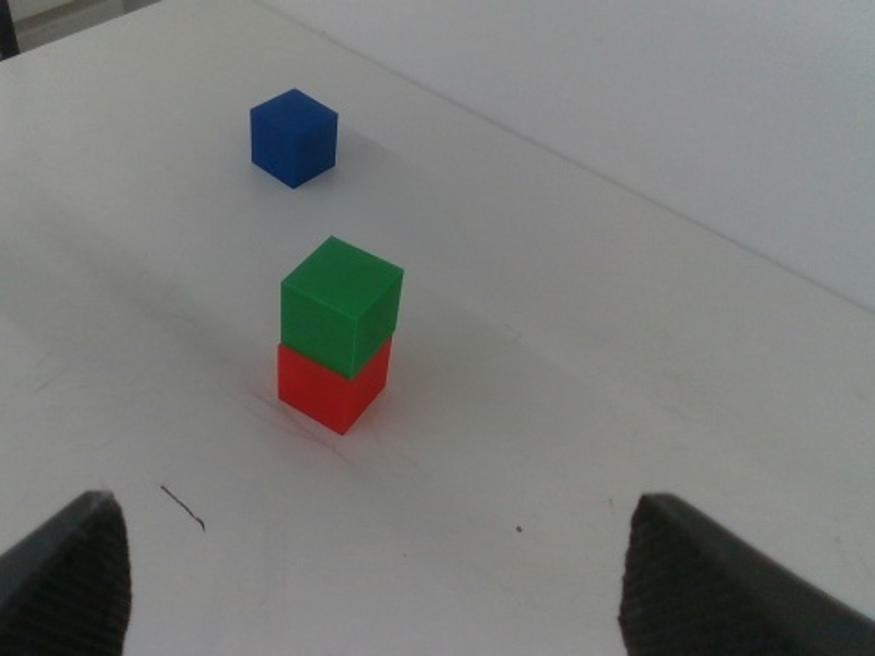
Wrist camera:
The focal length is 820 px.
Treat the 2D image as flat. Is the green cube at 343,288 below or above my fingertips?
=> above
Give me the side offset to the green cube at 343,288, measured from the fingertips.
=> 0.2 in left
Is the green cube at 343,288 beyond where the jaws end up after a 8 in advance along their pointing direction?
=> yes
